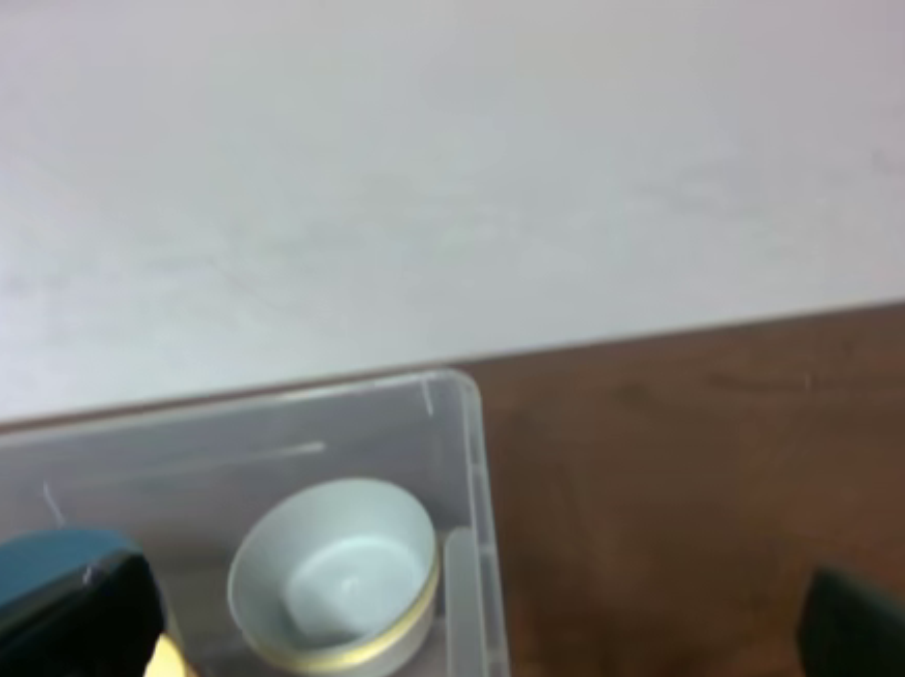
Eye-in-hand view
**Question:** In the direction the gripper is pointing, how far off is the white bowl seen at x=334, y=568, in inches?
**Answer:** 10.5 inches

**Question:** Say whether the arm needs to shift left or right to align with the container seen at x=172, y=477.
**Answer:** left

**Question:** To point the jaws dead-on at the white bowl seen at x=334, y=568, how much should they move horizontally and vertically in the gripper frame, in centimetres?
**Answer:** 8.8 centimetres to the left, 22.4 centimetres down

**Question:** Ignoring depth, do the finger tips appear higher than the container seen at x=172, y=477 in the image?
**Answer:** no

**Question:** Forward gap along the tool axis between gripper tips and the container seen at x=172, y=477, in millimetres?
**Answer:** 286 millimetres

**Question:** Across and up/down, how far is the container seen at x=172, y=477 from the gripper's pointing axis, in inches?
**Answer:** 7.5 inches to the left, 6.6 inches down

